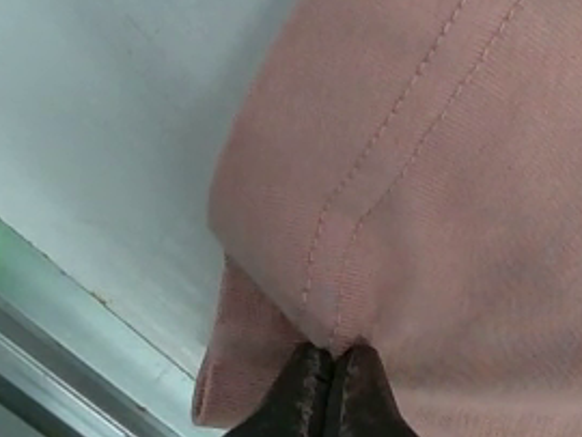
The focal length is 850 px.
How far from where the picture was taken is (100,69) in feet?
0.437

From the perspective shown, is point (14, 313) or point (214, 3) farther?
point (14, 313)

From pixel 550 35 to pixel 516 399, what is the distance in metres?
0.060

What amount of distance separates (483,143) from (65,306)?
100mm

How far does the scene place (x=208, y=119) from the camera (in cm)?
13.3

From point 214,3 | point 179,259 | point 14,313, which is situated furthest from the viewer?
point 14,313

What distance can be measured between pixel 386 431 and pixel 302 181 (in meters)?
0.047

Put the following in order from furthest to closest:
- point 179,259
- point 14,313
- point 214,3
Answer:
point 14,313 → point 179,259 → point 214,3

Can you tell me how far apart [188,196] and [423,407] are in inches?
2.10

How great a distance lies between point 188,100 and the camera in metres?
0.132

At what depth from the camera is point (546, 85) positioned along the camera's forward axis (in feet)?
0.380

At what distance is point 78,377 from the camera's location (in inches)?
7.66

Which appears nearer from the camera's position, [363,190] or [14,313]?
[363,190]

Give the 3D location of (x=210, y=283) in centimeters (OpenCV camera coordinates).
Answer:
(-1.4, 1.1, 14.9)

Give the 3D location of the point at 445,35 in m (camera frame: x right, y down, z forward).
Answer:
(0.021, -0.025, 0.116)

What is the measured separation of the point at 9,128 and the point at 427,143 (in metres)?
0.068

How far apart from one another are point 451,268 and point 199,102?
46 mm

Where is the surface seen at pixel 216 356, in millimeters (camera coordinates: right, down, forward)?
(-13, 25, 151)

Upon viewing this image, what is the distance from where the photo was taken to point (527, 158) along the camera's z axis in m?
0.121

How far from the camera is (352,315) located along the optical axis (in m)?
0.137

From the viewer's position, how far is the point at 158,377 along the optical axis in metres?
0.183

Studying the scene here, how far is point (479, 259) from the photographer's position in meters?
0.129
